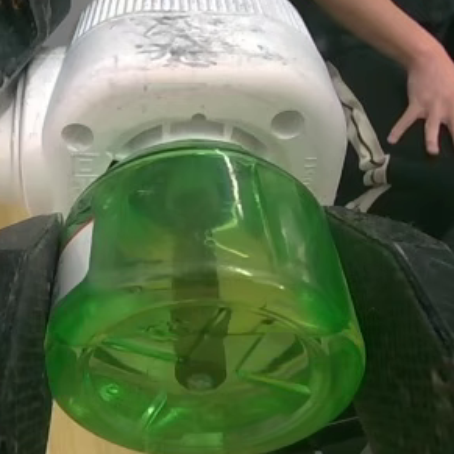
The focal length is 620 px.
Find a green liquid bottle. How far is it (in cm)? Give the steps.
Position in the image: (206, 339)
Opposite edges: (55, 301), (350, 301)
Size in the image = 350 - 55 = 295 px
Real size ≈ 3.6 cm
Depth = focal length · real size / size in the image = 620 · 3.6 / 295 = 7.6 cm
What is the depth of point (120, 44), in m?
0.10
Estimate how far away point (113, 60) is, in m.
0.10
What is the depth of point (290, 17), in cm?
12.5
